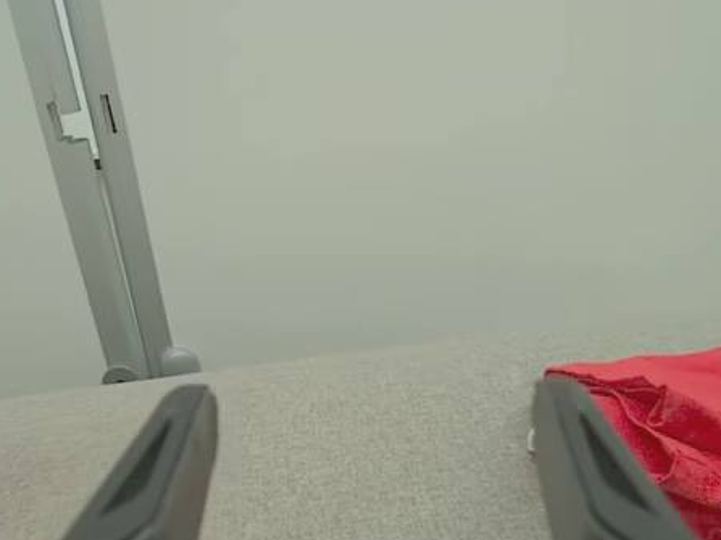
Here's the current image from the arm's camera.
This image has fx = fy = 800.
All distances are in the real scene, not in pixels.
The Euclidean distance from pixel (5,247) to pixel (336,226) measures 12.9 inches.
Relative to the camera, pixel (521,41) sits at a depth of 30.7 inches.
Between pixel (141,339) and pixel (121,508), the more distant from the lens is pixel (141,339).
